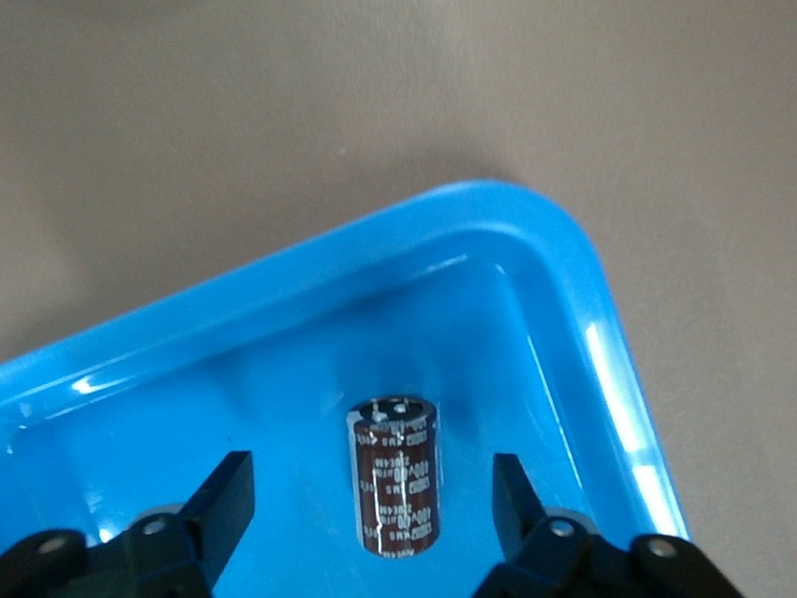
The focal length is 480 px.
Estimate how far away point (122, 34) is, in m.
0.168
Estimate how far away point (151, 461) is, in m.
0.192
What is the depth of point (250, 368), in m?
0.181
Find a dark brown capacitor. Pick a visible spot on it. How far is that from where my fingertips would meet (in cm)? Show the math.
Where the fingertips would meet: pixel (372, 486), depth ≈ 16.4 cm
Dark brown capacitor: pixel (396, 474), depth ≈ 15.2 cm
Ahead = object depth − fingertip depth = 15.2 − 16.4 = -1.2 cm
Right of the fingertips ≈ 0.8 cm
Down from the fingertips ≈ -0.9 cm
Total distance = √(ahead² + right² + down²) = √((-1.2)² + 0.8² + (-0.9)²) = 1.7 cm
